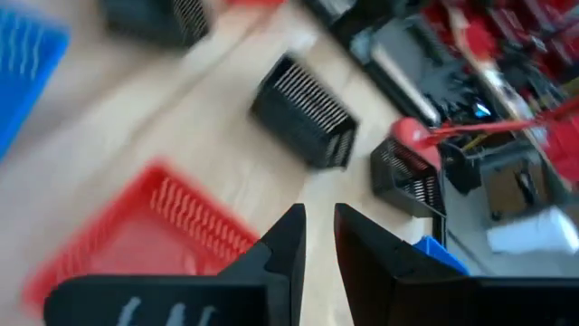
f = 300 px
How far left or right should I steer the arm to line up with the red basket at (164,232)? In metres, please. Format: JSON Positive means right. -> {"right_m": -0.123}
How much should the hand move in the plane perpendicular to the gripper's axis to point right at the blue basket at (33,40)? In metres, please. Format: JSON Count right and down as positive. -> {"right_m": -0.204, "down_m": -0.067}
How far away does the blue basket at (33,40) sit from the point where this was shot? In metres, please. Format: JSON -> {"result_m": 0.219}
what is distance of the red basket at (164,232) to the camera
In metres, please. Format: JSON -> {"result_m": 0.259}
